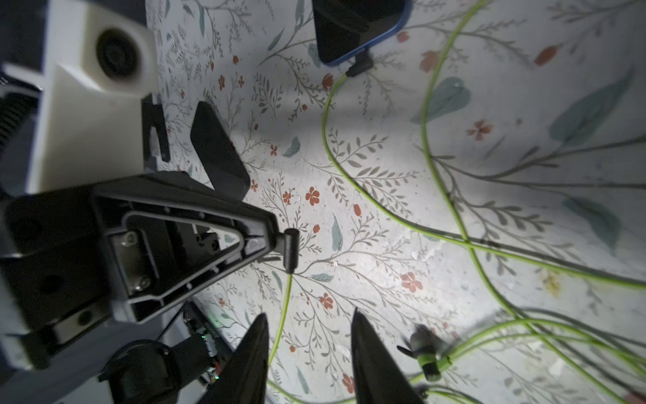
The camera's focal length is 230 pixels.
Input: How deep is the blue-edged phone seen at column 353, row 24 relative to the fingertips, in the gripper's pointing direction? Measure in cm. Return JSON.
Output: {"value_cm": 13.2}
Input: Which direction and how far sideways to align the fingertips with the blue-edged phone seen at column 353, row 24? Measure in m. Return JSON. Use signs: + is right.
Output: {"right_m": 0.027}
